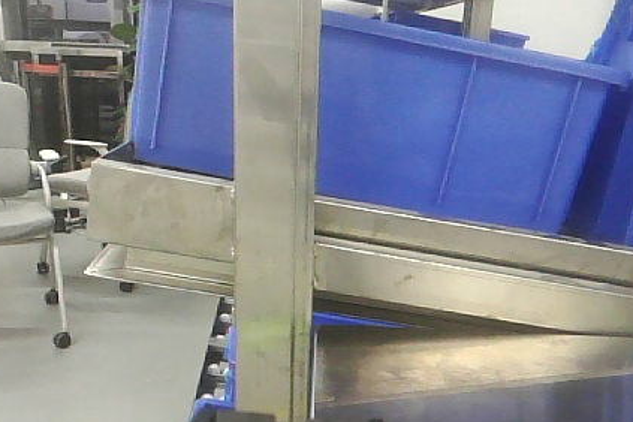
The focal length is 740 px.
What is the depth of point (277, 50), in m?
0.537
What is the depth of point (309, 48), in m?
0.541
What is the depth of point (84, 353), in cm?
250.0
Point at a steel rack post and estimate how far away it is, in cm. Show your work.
Pixel: (277, 187)
Edge pixels: (235, 207), (313, 207)
Span in the image = 313 - 235 = 78 px
Real span ≈ 6.0 cm
Depth = focal length · real span / span in the image = 740 · 6.0 / 78 = 56.9 cm
